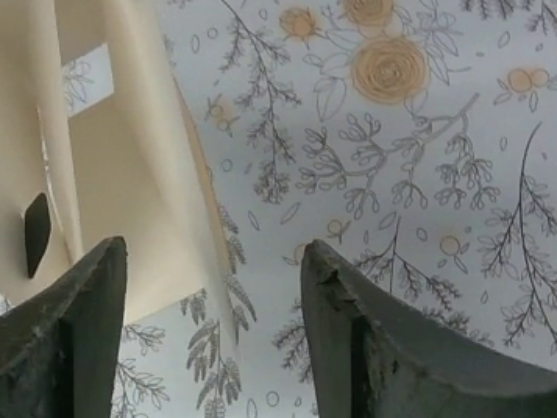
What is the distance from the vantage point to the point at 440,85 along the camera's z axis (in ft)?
1.05

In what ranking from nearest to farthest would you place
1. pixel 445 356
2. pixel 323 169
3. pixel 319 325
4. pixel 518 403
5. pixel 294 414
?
pixel 518 403, pixel 445 356, pixel 319 325, pixel 294 414, pixel 323 169

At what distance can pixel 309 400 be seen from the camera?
0.29 metres

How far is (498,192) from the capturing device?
0.30 meters

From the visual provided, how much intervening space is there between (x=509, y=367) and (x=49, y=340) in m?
0.06

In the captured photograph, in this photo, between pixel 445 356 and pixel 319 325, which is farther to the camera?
pixel 319 325

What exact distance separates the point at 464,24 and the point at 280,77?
0.10m

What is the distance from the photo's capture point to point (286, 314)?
297 millimetres

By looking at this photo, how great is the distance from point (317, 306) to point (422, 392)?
0.201ft

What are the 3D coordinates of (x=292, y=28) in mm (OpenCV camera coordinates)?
(7, -99, 335)

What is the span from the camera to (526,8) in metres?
0.33

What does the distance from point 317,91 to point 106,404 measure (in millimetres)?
234

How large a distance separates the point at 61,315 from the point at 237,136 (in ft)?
0.77

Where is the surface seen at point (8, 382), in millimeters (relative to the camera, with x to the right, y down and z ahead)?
(-31, 20, 68)

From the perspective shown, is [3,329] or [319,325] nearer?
[3,329]

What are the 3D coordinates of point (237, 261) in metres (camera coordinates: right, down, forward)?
(-0.021, 0.026, 0.305)

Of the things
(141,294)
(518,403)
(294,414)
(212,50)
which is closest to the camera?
(518,403)

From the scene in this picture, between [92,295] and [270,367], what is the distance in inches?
7.64

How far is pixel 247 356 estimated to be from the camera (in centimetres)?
29.3

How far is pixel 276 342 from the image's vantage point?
0.29 metres

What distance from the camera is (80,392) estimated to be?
0.320 ft

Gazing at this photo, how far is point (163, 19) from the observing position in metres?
0.34

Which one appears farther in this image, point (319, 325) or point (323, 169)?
point (323, 169)
